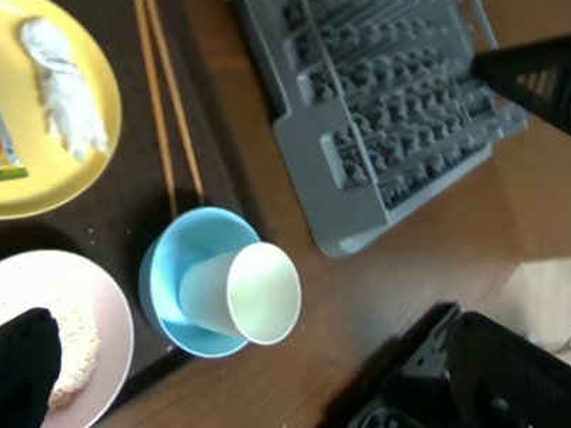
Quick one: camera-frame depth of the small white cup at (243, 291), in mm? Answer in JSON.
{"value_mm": 370}

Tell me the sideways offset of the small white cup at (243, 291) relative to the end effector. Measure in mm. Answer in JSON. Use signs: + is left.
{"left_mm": 8}

